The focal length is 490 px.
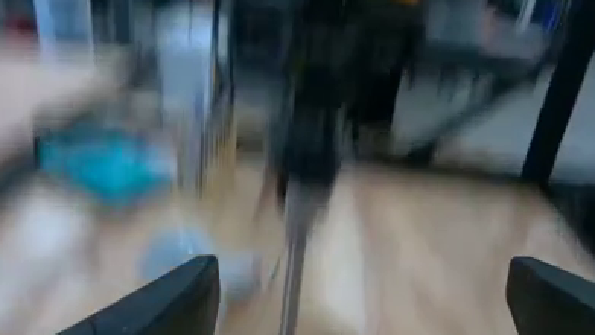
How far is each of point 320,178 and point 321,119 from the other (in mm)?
34

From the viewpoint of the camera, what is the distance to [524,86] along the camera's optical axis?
73.6 cm

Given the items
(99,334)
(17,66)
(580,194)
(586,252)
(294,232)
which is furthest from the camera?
(17,66)

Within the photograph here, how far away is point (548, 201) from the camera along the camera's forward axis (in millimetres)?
753

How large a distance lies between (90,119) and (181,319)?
79.2 centimetres

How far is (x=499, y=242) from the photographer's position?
24.41 inches

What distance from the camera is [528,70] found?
72.8 cm

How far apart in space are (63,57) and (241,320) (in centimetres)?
97.6

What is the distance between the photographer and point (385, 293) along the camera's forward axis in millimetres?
504

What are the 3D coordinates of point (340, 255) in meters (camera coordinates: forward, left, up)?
(0.561, -0.049, -0.101)

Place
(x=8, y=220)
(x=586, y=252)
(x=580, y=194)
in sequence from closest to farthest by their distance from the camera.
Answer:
1. (x=8, y=220)
2. (x=586, y=252)
3. (x=580, y=194)

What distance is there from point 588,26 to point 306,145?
0.60m

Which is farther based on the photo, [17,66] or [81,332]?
[17,66]

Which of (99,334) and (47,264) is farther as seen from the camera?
(47,264)

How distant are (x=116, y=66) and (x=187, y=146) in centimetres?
58.5

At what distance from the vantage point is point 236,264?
0.52 meters

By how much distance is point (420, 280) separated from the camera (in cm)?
53.0

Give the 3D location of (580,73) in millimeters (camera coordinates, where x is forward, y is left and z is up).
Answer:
(713, -419, 138)

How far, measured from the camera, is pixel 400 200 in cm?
70.3

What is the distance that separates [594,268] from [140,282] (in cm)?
53.4

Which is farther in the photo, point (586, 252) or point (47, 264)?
point (586, 252)

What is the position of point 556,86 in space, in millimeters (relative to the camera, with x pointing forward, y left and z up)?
(729, -391, 123)

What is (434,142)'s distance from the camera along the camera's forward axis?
2.679 ft
